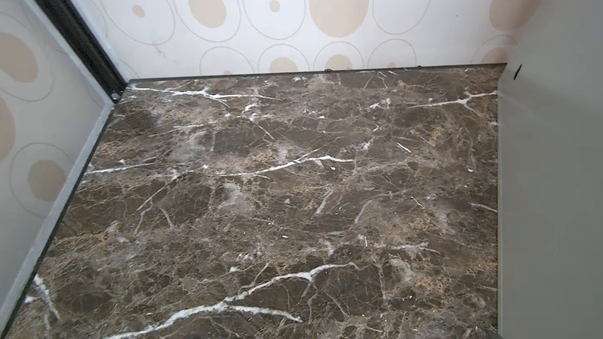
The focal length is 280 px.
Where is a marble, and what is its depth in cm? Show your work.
Position in the image: (279, 219)
Endpoints: (48, 251), (496, 253)
Span in pixels = sqrt((496 - 48)**2 + (253 - 251)**2) = 448 px
True span ~ 55.4 cm
Depth = focal length * true span / span in pixels = 280 * 55.4 / 448 = 34.6 cm
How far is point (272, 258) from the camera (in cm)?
33.5
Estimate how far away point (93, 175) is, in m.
0.396
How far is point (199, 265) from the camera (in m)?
0.329
